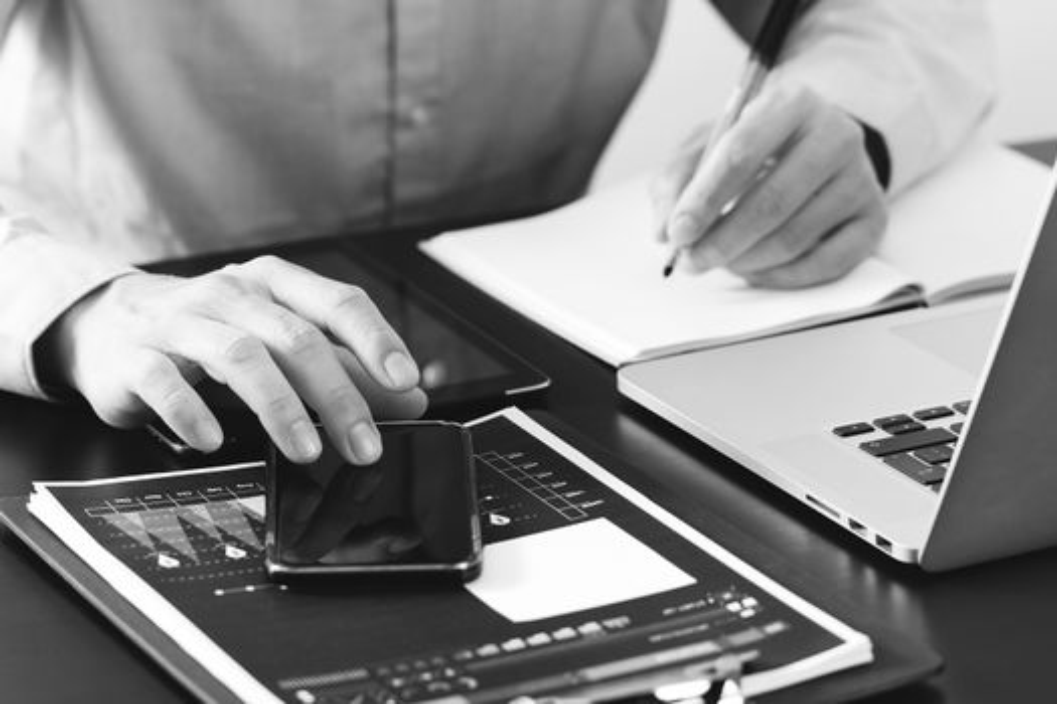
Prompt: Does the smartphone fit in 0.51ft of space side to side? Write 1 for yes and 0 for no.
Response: 1

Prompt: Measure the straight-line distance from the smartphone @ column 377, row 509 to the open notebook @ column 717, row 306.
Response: Approx. 1ft.

